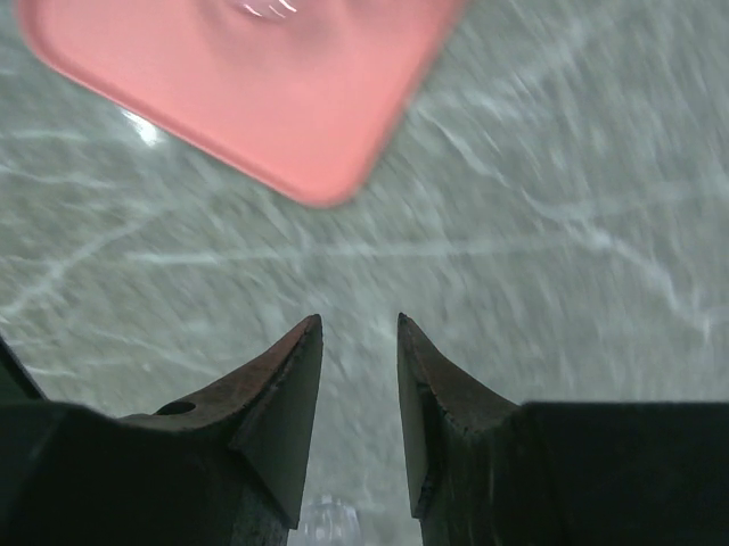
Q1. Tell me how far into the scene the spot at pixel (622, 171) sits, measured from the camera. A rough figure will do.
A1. I'd estimate 34 centimetres.

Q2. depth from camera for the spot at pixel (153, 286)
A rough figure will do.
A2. It's roughly 31 centimetres from the lens.

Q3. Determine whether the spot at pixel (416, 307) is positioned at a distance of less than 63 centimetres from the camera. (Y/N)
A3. Y

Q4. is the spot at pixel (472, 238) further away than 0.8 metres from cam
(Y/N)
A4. N

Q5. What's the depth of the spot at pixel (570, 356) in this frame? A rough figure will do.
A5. Its depth is about 38 centimetres.

